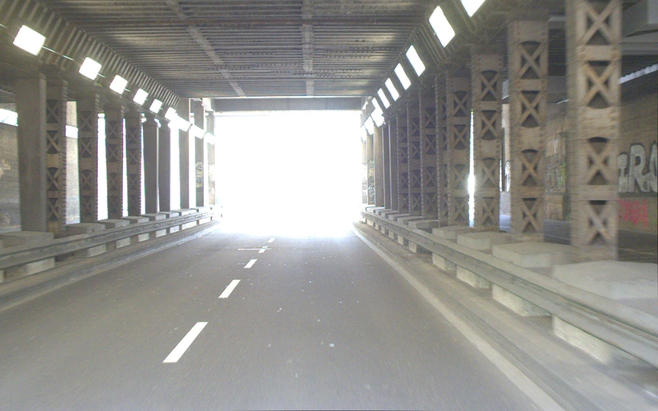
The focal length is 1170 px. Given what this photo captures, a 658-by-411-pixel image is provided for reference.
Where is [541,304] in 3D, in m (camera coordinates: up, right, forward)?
(-0.96, 2.00, 10.96)

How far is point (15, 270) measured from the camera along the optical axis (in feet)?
60.9

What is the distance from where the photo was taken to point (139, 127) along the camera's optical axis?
33611 mm

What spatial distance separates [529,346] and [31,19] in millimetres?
12097

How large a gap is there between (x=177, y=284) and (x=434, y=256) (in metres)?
6.51

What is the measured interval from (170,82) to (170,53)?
290 inches

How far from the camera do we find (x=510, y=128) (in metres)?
17.9

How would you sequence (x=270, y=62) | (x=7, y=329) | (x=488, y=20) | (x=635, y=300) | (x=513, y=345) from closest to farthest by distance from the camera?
1. (x=635, y=300)
2. (x=513, y=345)
3. (x=7, y=329)
4. (x=488, y=20)
5. (x=270, y=62)

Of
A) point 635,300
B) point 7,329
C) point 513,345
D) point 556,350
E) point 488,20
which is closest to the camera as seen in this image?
point 635,300

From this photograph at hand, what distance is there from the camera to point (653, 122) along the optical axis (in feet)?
102

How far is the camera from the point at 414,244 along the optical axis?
27.6 meters

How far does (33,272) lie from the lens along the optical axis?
18.8 m

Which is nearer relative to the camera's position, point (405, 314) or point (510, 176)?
point (405, 314)

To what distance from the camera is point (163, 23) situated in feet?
74.6

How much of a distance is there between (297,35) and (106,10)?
16.3 feet

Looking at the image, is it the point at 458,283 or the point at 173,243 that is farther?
the point at 173,243

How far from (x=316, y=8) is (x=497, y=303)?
8.57 metres

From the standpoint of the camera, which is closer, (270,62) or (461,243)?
(461,243)

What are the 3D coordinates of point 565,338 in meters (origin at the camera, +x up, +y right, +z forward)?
(-1.20, 2.09, 10.27)

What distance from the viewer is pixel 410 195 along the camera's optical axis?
33684mm

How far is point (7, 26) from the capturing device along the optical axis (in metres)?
18.1

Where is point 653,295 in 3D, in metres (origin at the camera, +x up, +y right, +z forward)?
(-0.68, 2.36, 8.47)

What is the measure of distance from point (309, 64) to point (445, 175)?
556 centimetres
